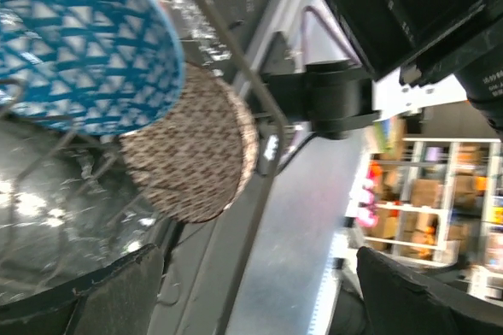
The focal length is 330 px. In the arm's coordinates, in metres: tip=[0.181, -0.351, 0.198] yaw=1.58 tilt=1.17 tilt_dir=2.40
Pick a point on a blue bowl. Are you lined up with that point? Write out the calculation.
Blue bowl: pixel (97, 61)
Going straight down, the gripper lands at: (50, 215)
Offset right in the picture ≈ 0.009 m
Offset up in the picture ≈ 0.103 m
Picture right, in the arm's axes = (cos(yaw), sin(yaw)) = (cos(1.58), sin(1.58)) = (-0.009, 1.000)
Picture up, in the arm's axes = (-sin(yaw), cos(yaw)) = (-1.000, -0.009)
Move = offset right × picture right + offset up × picture up = 0.009 × (-0.009, 1.000) + 0.103 × (-1.000, -0.009) = (-0.103, 0.008) m
Target = tip + move = (0.181, -0.351) + (-0.103, 0.008) = (0.078, -0.343) m
Length of the move = √((-0.103)² + 0.008²) = 0.103 m
Lined up (within 0.02 m)? 0.103 ≥ 0.02, so no
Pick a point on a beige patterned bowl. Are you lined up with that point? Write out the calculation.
Beige patterned bowl: pixel (192, 160)
Going straight down, the gripper lands at: (50, 215)
Offset right in the picture ≈ 0.068 m
Offset up in the picture ≈ 0.041 m
Picture right, in the arm's axes = (cos(yaw), sin(yaw)) = (cos(1.58), sin(1.58)) = (-0.009, 1.000)
Picture up, in the arm's axes = (-sin(yaw), cos(yaw)) = (-1.000, -0.009)
Move = offset right × picture right + offset up × picture up = 0.068 × (-0.009, 1.000) + 0.041 × (-1.000, -0.009) = (-0.042, 0.068) m
Target = tip + move = (0.181, -0.351) + (-0.042, 0.068) = (0.139, -0.283) m
Length of the move = √((-0.042)² + 0.068²) = 0.080 m
Lined up (within 0.02 m)? 0.080 ≥ 0.02, so no
